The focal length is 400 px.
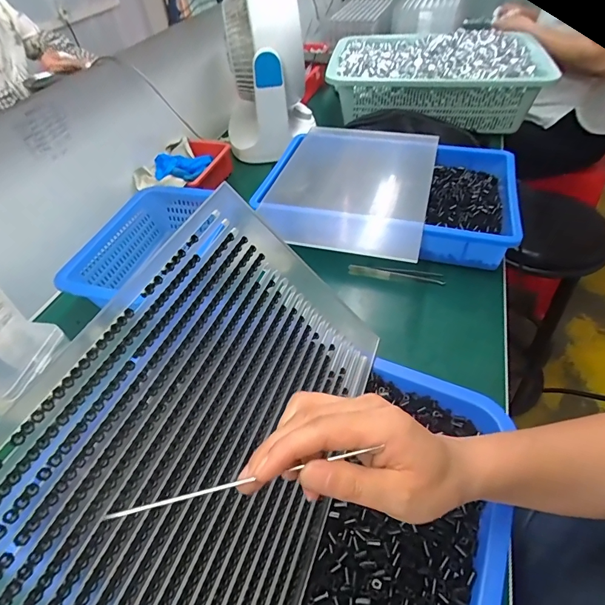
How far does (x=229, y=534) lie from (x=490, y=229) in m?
0.515

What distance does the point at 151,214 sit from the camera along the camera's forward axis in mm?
609

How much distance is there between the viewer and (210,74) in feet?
2.716

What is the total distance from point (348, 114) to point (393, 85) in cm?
11.2

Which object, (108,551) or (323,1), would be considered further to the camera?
(323,1)

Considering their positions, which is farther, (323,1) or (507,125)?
(323,1)

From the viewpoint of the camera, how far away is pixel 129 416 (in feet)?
0.787

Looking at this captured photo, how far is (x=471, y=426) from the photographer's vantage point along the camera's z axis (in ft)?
1.256

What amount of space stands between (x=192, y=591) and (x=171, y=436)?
3.45 inches

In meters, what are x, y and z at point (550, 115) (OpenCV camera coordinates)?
(0.709, -0.534, 1.142)

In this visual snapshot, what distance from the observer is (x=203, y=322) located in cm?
29.4

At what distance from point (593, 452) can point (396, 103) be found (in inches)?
29.13

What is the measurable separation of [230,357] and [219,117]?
79.9cm

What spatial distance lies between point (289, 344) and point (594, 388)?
141.0 centimetres

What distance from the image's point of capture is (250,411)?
0.296 metres

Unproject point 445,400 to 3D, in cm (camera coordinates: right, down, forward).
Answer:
(14.0, 9.5, 39.0)

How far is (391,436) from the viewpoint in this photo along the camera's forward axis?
21.2 cm

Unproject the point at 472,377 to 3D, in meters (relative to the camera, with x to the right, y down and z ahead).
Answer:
(0.194, 0.086, 0.457)

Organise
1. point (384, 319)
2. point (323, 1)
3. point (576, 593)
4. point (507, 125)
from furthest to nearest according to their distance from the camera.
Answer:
point (323, 1) > point (507, 125) > point (384, 319) > point (576, 593)

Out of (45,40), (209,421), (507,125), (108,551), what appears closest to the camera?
(108,551)

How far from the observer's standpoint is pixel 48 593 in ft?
0.627

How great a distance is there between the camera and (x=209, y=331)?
0.295 m

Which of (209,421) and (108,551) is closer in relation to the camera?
(108,551)
